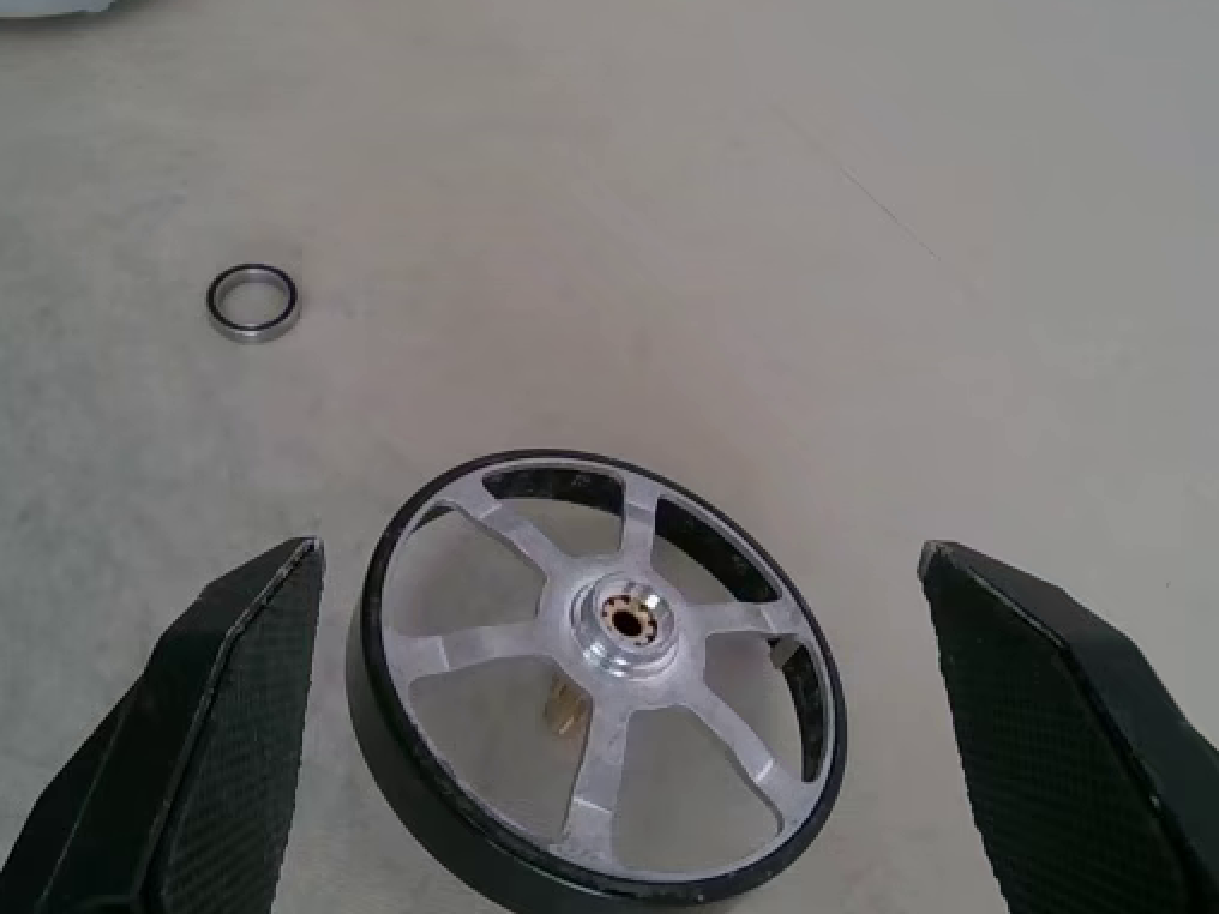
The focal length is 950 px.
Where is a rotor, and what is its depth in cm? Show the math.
Pixel: (598, 689)
Edge pixels: (431, 483), (739, 893)
Apparent span = √((739 − 431)² + (893 − 483)²) = 513 px
Actual span ≈ 6.9 cm
Distance = focal length × actual span ÷ apparent span = 950 × 6.9 ÷ 513 = 12.8 cm
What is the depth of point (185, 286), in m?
0.20
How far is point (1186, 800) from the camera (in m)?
0.07
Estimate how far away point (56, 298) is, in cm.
19.0
